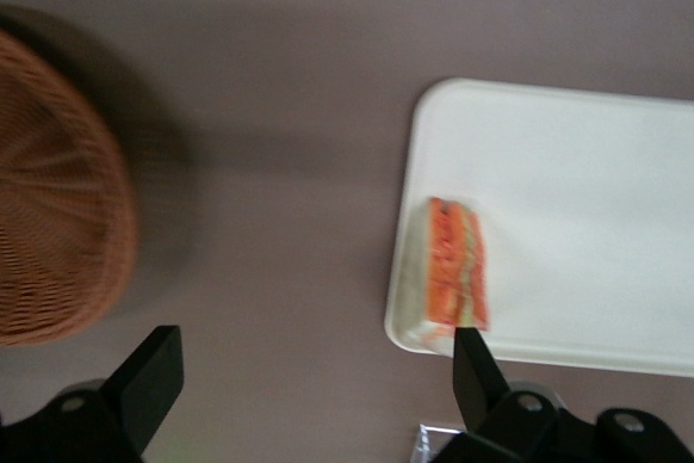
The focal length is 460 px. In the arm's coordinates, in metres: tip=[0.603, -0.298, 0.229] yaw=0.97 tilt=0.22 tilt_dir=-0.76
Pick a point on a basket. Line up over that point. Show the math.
Basket: at (37, 190)
Going straight down, the gripper lands at: (349, 139)
Gap right in the image ≈ -0.265 m
Gap up in the image ≈ -0.040 m
Image right, in the arm's axes = (cos(yaw), sin(yaw)) = (cos(0.97), sin(0.97)) = (0.565, 0.825)
Image up, in the arm's axes = (-sin(yaw), cos(yaw)) = (-0.825, 0.565)
Move = gap right · image right + gap up · image up = -0.265 · (0.565, 0.825) + (-0.040) · (-0.825, 0.565) = (-0.117, -0.241) m
Goal = tip + move = (0.603, -0.298) + (-0.117, -0.241) = (0.486, -0.539) m
Length of the move = √((-0.117)² + (-0.241)²) = 0.268 m
Already lined up (within 0.02 m)? 0.268 ≥ 0.02, so no
